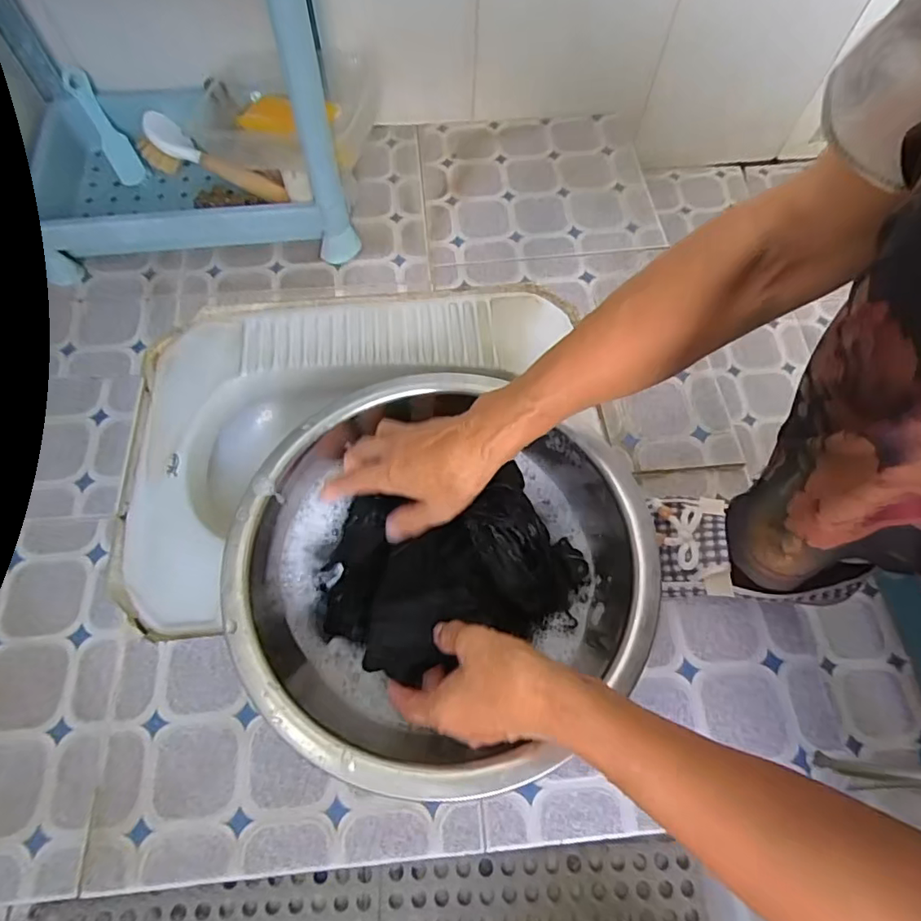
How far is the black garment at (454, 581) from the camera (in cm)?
45.1
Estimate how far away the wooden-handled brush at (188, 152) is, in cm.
69.3
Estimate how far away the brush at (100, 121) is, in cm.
72.0
